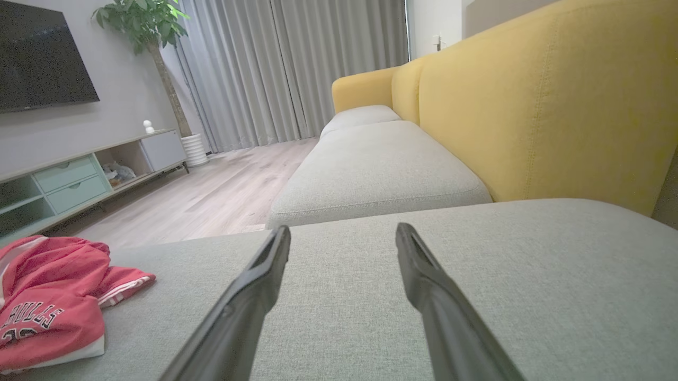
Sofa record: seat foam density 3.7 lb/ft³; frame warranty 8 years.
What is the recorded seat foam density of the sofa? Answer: The recorded seat foam density of the sofa is 3.7 lb/ft³.
What's the z-distance of the spot at (x=228, y=73) from the camera? Roughly is fine. Reply in plain English. Answer: The depth is 3.4 m.
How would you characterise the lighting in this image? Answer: Bright and fairly even
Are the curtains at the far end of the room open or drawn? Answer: Drawn closed
Is it the TV cabinet @ (x=79, y=174) or the spot at (x=146, y=53) that's farther from the camera? Reply in plain English. Answer: The spot at (x=146, y=53) is deeper.
Depth reading at the spot at (x=226, y=31)? Roughly is fine. Reply in plain English. Answer: The spot at (x=226, y=31) sits about 3.2 m away.
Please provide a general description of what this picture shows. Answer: The picture shows a living room seen from above a grey-seated sofa with a yellow backrest, with a red garment on the seat, two gripper fingers in the foreground, and a television, a low cabinet and a potted plant beyond.
